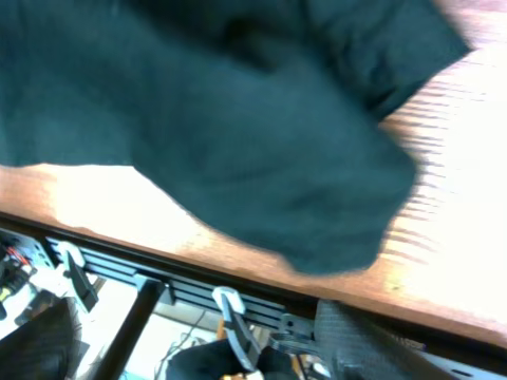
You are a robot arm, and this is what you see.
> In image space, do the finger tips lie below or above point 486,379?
above
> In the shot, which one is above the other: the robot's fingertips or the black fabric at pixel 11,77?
the black fabric at pixel 11,77
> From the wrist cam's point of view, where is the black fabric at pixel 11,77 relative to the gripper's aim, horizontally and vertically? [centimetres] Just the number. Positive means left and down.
15.2, -4.1
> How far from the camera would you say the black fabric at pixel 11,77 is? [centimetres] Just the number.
26.2
